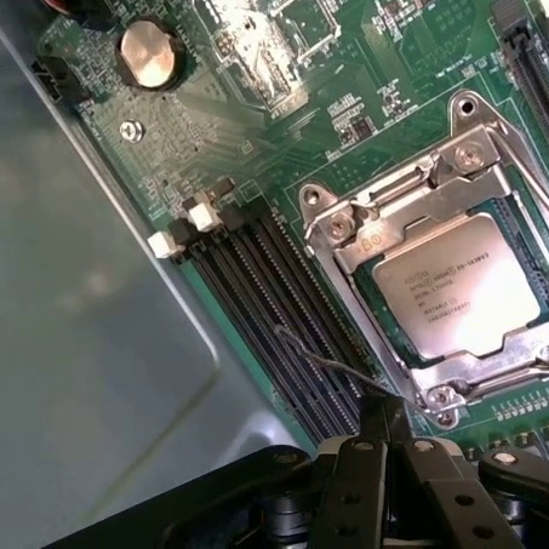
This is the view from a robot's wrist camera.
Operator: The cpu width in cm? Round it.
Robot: Around 4 cm.
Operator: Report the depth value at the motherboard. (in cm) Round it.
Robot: Around 16 cm.
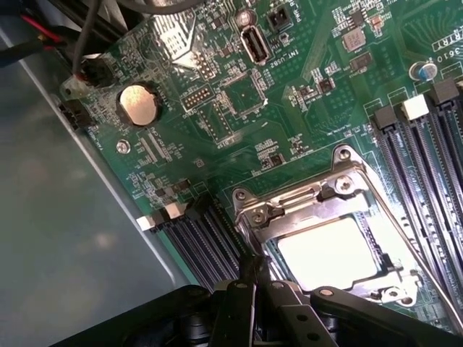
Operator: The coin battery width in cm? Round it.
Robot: Around 2 cm.
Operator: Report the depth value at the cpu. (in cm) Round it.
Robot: Around 15 cm.
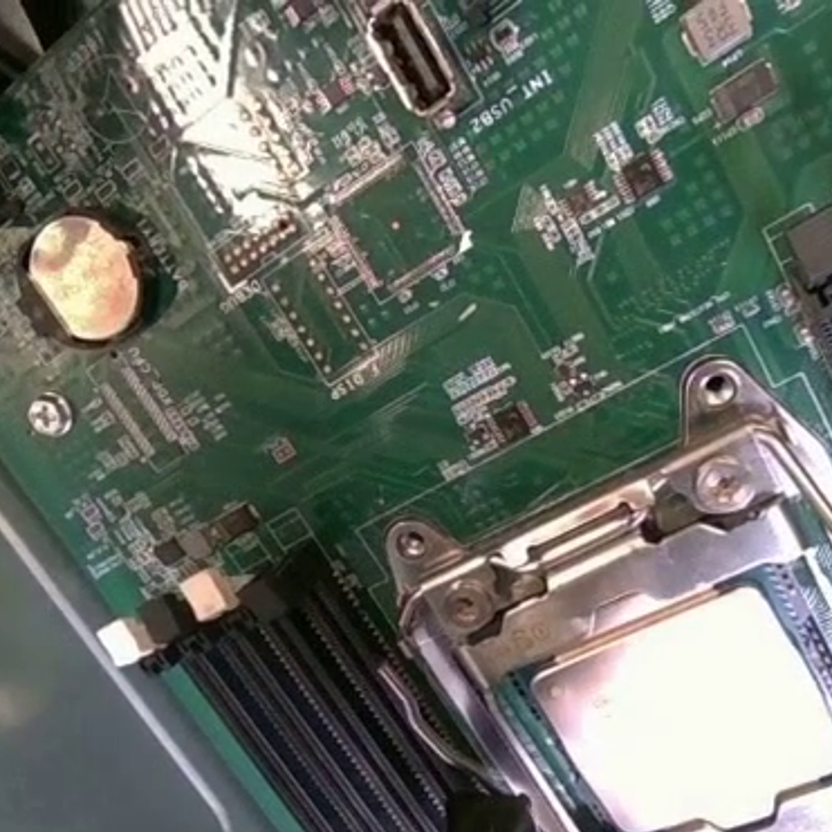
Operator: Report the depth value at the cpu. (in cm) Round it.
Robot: Around 15 cm.
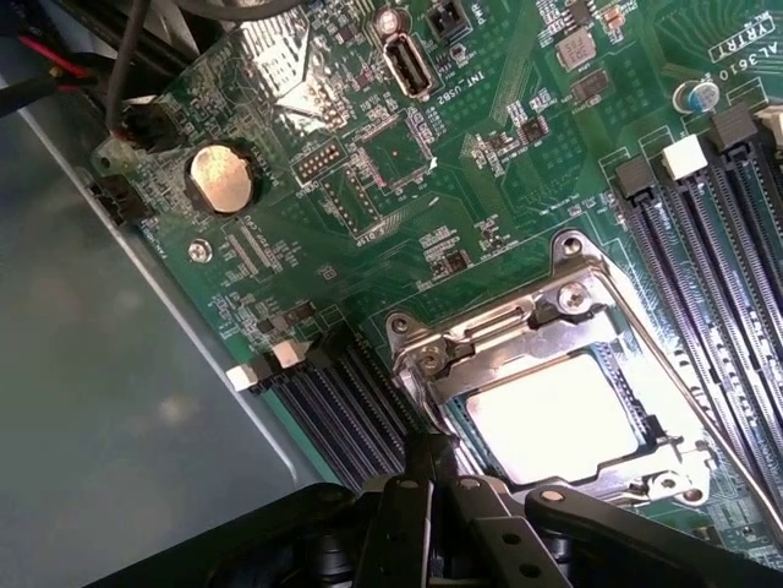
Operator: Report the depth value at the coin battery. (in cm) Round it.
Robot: Around 14 cm.
